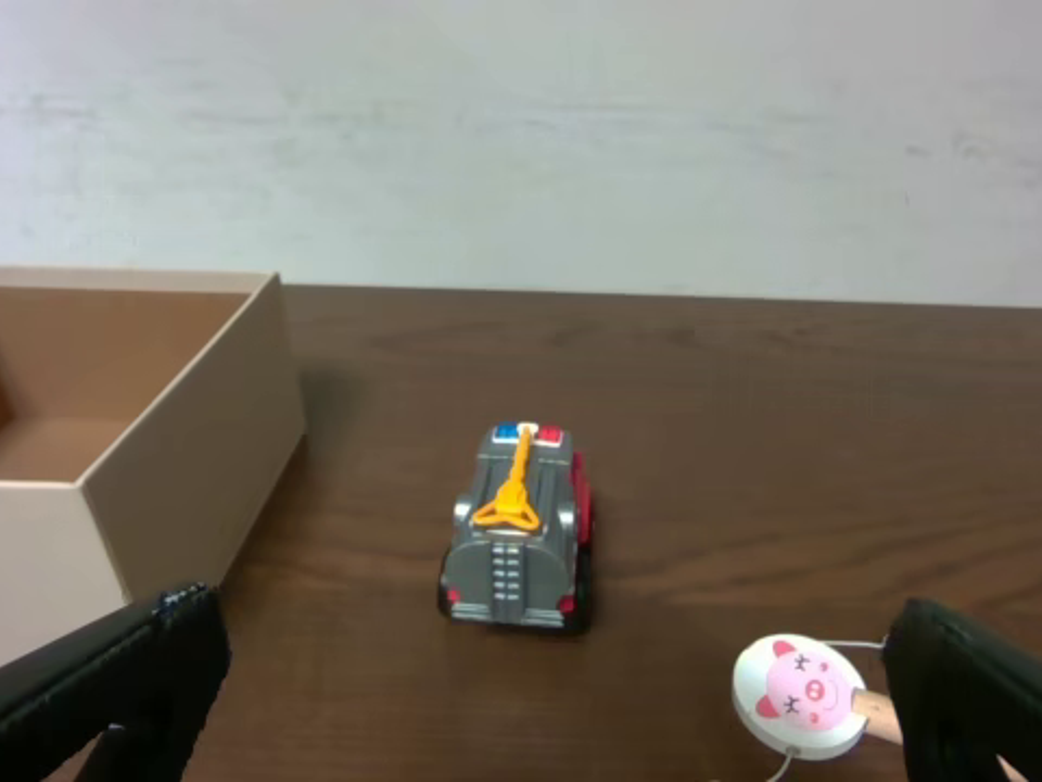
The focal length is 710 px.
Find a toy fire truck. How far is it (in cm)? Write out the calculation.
Position in the image: (515, 572)
Endpoints: (512, 625), (532, 424)
Size in pixels = sqrt((532 - 512)^2 + (625 - 424)^2) = 202 px
Physical size: about 8.5 cm
Depth = focal length * physical size / size in pixels = 710 * 8.5 / 202 = 29.9 cm
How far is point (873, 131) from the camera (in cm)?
55.1
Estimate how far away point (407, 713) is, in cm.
26.9
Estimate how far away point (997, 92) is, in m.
0.535
